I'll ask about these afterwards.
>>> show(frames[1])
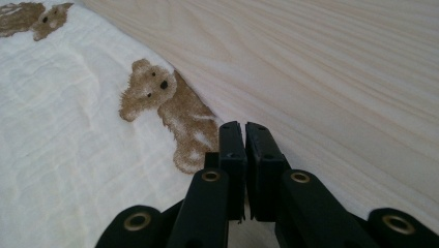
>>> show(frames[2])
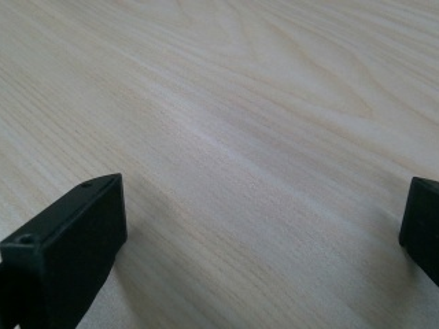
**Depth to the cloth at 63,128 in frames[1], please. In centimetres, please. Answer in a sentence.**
The depth is 13.4 centimeters.

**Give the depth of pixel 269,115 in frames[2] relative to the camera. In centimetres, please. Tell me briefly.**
Around 12.1 centimeters.

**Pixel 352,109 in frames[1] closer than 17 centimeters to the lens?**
Yes

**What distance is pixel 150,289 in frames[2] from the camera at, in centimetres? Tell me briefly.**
9.2 centimeters from the camera.

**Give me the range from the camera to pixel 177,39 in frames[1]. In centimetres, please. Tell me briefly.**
16.2 centimeters or so.

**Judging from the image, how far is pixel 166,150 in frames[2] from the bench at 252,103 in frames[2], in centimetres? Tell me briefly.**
About 4.0 centimeters, straight-line.

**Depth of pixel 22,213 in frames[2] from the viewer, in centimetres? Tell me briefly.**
10.6 centimeters from the camera.

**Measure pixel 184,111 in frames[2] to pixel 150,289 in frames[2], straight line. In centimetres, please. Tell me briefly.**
About 6.8 centimeters apart.

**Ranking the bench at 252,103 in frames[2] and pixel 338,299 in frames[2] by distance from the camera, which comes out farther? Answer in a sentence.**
The bench at 252,103 in frames[2] sits farther back.

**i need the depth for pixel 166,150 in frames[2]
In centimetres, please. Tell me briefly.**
11.5 centimeters, roughly.

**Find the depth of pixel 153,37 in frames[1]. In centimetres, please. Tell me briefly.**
Estimated at 16.5 centimeters.

